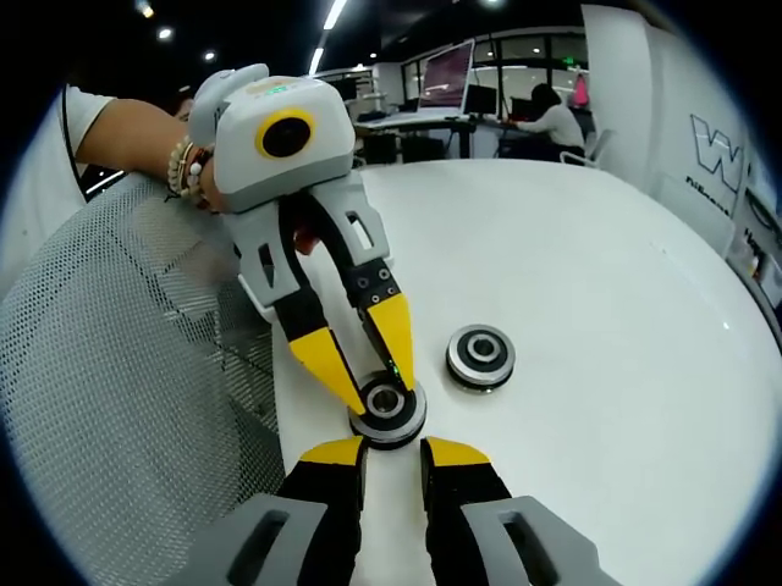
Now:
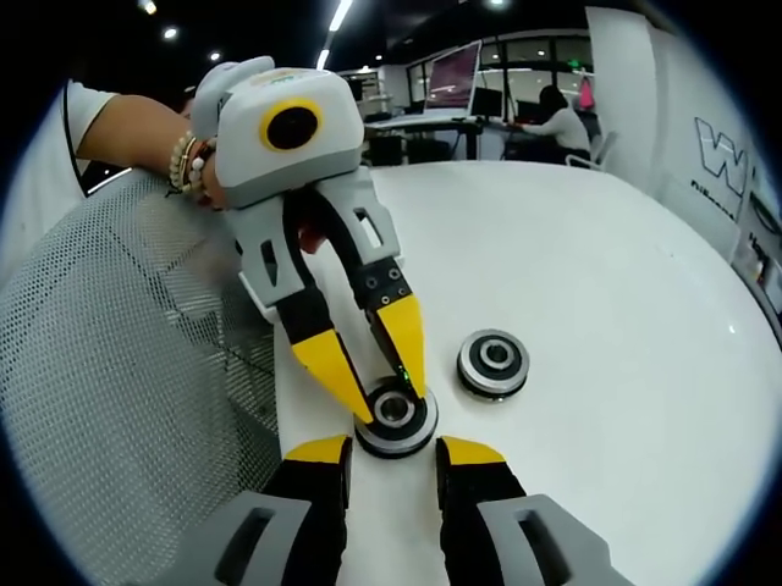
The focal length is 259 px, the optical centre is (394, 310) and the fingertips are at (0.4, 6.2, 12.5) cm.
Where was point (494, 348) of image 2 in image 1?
[481, 342]
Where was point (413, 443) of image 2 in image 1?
[403, 433]
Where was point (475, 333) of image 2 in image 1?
[463, 328]
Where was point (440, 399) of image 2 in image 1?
[429, 391]
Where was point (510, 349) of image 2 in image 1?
[496, 343]
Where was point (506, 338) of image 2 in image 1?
[492, 333]
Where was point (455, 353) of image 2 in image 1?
[443, 347]
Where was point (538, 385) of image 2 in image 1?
[525, 377]
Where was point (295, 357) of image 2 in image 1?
[291, 353]
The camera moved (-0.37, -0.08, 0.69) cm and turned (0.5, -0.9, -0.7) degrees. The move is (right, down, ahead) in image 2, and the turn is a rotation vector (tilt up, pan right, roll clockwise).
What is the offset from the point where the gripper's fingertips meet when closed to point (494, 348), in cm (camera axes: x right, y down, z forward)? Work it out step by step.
Same point in image 1: (481, 342)
Lens distortion: too large to triangulate
Depth by eye ~ 13.9 cm
Right of the camera ~ 5.7 cm
Down from the camera ~ 2.2 cm
Offset = (right, down, depth) - fingertips = (5.7, 2.2, 13.9) - (0.4, 6.2, 12.5) = (5.3, -4.0, 1.4) cm
Would the fingertips close on that exact spot? no
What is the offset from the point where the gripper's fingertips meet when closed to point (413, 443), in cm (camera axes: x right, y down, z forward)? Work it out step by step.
Same point in image 1: (403, 433)
Lens distortion: small
With the camera's turn undone = (403, 433) rotated by (-0.5, 0.9, 0.7) degrees = (406, 436)
Shift in x = 406 - 413 = -7 px, too small to triangulate
Depth by eye ~ 10.8 cm
Right of the camera ~ 0.9 cm
Down from the camera ~ 6.1 cm
Offset = (right, down, depth) - fingertips = (0.9, 6.1, 10.8) - (0.4, 6.2, 12.5) = (0.5, -0.1, -1.7) cm
Would the fingertips close on that exact spot? yes
